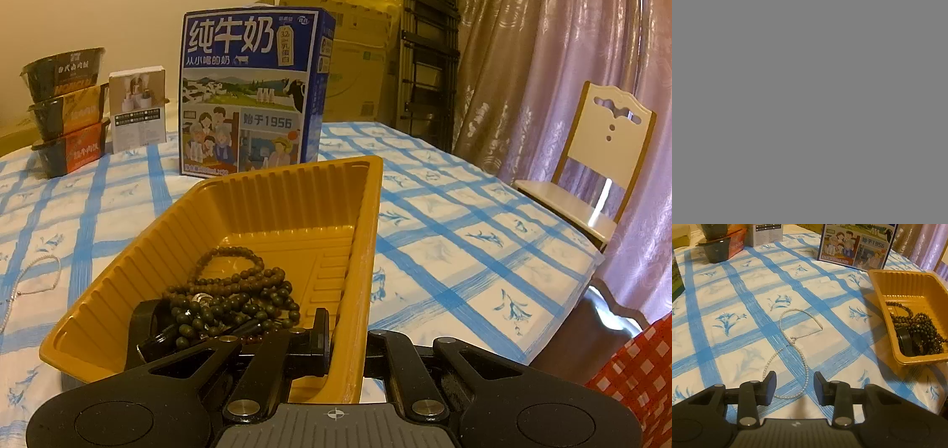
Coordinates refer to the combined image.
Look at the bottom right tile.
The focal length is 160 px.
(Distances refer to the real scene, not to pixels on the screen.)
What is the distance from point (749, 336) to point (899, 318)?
30.4 cm

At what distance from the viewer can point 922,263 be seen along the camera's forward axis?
1269 millimetres

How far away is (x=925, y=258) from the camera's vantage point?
1215mm

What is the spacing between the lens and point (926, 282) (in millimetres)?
345

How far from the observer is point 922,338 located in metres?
0.259

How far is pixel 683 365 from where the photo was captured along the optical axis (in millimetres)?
192

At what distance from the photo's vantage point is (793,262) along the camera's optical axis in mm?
448

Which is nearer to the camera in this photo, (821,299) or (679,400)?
(679,400)

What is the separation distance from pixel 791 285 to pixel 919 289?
34.9 centimetres

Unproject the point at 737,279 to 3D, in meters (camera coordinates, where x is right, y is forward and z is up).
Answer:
(-0.177, 0.358, 0.142)

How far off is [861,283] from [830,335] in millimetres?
235

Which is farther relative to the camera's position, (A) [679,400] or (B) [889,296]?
(B) [889,296]

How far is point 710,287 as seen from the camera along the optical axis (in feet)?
1.066

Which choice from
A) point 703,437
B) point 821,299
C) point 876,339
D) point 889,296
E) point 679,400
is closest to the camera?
point 703,437

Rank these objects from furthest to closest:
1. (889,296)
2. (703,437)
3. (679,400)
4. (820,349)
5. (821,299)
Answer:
(889,296), (821,299), (820,349), (679,400), (703,437)

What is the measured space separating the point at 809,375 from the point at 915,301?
358 mm

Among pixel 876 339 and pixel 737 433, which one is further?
pixel 876 339

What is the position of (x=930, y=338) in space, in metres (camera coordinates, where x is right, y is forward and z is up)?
(0.227, 0.243, -0.004)

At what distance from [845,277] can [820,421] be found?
0.429 meters

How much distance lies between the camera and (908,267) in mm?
676

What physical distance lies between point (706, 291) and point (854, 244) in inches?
17.15

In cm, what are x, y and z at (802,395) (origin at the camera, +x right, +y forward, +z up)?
(-0.8, 20.1, -7.7)

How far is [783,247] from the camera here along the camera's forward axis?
0.537 meters
